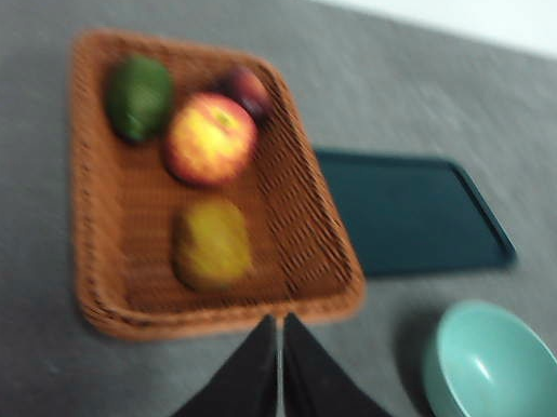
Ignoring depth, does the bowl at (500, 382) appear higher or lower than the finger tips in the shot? In the shot, the bowl at (500, 382) appears lower than the finger tips.
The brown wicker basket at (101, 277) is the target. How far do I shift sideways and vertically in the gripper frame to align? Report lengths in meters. In gripper coordinates, pointing the fingers straight at the brown wicker basket at (101, 277) calls for a shift of 0.106 m to the left and 0.066 m down.
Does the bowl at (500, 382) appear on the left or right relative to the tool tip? Hmm, right.
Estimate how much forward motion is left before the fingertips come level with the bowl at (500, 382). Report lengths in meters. Something like 0.240 m.
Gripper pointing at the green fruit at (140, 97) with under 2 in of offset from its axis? no
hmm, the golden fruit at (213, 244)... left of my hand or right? Left, judging by the image.
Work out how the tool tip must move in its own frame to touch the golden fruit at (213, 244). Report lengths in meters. The TCP reaches the golden fruit at (213, 244) after a tool-frame translation of 0.048 m to the left, 0.070 m down and 0.205 m forward.
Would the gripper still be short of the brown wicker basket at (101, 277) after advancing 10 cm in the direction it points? yes
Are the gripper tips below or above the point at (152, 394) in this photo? In the photo, the gripper tips are above the point at (152, 394).
